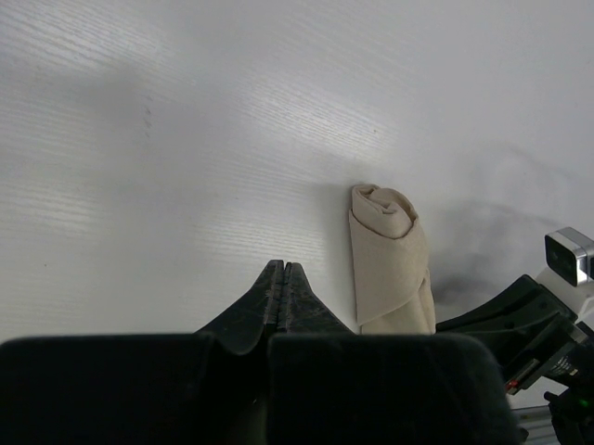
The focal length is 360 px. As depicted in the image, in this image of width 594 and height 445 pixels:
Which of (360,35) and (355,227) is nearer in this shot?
(360,35)

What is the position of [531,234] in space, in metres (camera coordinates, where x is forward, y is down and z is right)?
(0.464, 0.008, 0.299)

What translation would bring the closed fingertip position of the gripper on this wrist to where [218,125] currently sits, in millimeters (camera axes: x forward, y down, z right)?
(107, -89, -52)

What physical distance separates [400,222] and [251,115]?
154 millimetres

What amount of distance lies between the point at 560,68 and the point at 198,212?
0.400 metres

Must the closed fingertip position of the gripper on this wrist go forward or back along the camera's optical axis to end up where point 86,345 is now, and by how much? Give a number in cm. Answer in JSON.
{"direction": "back", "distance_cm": 11.6}

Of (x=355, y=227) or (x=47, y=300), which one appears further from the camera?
(x=355, y=227)

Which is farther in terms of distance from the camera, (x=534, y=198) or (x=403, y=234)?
(x=534, y=198)

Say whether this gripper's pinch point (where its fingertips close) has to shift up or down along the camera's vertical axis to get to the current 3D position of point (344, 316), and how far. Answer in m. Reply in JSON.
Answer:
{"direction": "down", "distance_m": 0.076}

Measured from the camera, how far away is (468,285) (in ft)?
1.461

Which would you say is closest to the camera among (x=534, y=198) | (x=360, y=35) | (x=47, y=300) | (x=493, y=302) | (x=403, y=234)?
(x=47, y=300)

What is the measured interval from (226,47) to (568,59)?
0.365m

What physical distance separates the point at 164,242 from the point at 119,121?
0.292ft

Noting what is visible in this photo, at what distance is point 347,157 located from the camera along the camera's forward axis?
31.0cm

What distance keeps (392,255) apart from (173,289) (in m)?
0.186

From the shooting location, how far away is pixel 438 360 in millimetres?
33

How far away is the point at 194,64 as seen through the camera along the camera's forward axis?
0.237 meters

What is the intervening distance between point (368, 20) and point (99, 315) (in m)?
0.301

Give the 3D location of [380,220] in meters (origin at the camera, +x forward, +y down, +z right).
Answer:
(0.315, -0.007, 0.070)

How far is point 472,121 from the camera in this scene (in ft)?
1.169

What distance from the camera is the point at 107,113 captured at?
22.6 cm

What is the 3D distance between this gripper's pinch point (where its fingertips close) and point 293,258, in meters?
0.174

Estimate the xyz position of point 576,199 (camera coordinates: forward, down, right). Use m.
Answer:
(0.480, -0.037, 0.371)

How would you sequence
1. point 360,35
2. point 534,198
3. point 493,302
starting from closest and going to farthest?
point 360,35 → point 493,302 → point 534,198

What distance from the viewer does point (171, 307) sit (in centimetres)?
28.9

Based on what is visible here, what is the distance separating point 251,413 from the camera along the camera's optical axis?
63mm

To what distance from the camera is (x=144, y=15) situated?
216 mm
